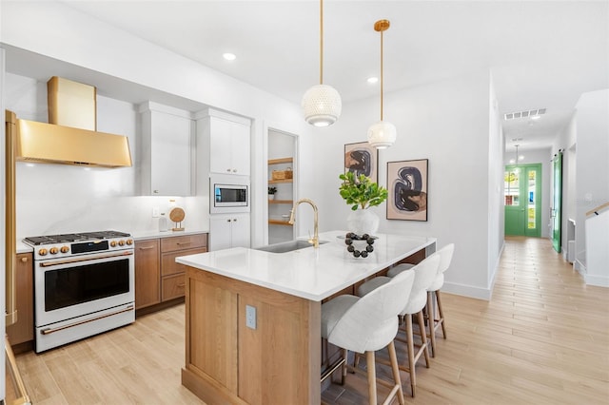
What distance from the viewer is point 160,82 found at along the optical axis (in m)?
3.18

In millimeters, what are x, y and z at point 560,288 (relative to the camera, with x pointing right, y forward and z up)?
(3611, 4199, -1213)

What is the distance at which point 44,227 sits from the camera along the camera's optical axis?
2967 millimetres

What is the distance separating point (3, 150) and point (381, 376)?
2590 mm

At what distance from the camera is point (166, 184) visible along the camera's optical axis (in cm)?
367

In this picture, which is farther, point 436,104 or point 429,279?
point 436,104

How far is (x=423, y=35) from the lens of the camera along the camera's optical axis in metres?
2.97

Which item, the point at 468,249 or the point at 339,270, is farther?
the point at 468,249

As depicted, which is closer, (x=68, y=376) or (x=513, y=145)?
(x=68, y=376)

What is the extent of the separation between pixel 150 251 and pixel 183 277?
525 millimetres

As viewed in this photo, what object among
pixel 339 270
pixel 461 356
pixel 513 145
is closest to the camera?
pixel 339 270

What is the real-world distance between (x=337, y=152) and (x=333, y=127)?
44 centimetres

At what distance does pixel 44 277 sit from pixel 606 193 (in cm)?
735

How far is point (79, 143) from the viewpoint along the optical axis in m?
2.80

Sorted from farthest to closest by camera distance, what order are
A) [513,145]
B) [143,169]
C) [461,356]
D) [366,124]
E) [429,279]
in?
[513,145] → [366,124] → [143,169] → [461,356] → [429,279]

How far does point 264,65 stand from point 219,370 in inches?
129

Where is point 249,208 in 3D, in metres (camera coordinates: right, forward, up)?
(-0.79, 4.33, -0.09)

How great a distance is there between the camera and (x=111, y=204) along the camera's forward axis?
3.44 metres

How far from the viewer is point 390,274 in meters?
2.65

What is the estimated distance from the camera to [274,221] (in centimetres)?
576

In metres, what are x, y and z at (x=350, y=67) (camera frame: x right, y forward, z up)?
(0.57, 3.69, 1.68)

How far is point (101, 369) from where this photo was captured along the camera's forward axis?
2256 mm

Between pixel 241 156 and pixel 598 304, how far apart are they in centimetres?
484
